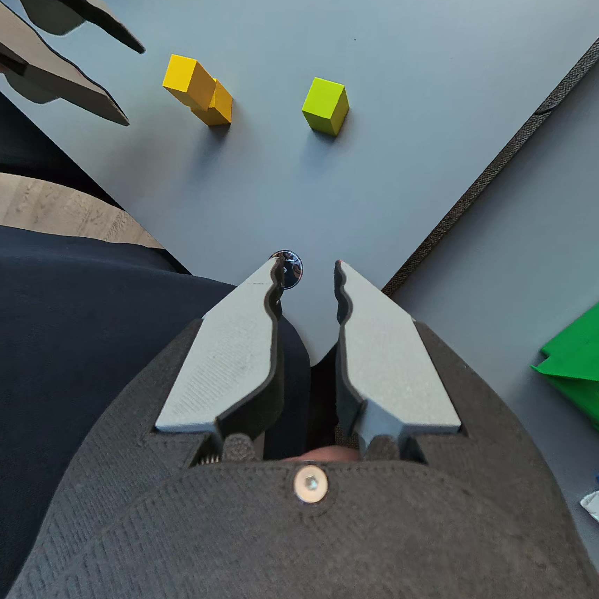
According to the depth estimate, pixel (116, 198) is 12.1 inches from the camera.
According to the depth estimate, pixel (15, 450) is 5.0 inches from the camera.
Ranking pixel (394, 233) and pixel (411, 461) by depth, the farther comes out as pixel (394, 233).
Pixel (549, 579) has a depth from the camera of 1.6 inches.
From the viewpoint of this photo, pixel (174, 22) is 10.7 inches away.
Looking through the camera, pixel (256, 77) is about 9.8 inches away.
